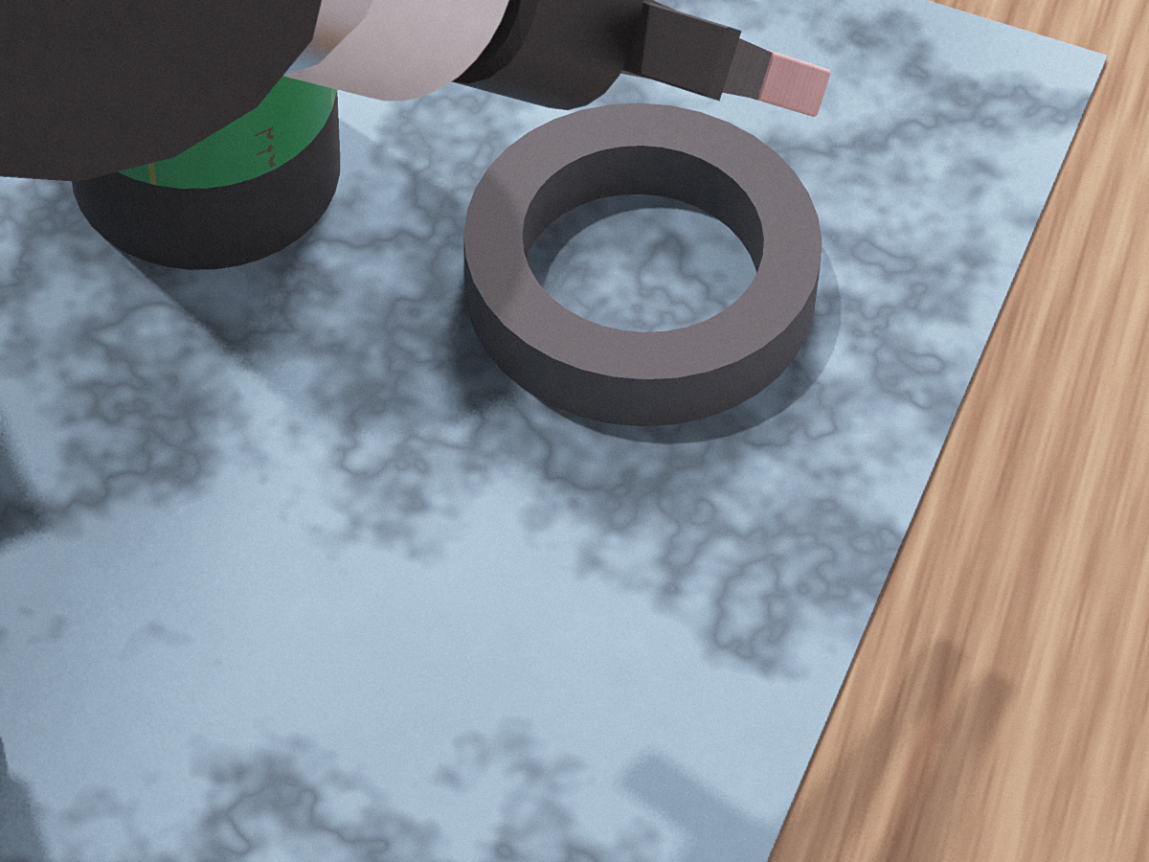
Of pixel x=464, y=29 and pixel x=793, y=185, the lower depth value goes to pixel x=464, y=29.
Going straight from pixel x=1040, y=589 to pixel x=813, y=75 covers 0.220m.
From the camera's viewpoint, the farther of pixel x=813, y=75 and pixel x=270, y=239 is pixel x=270, y=239.
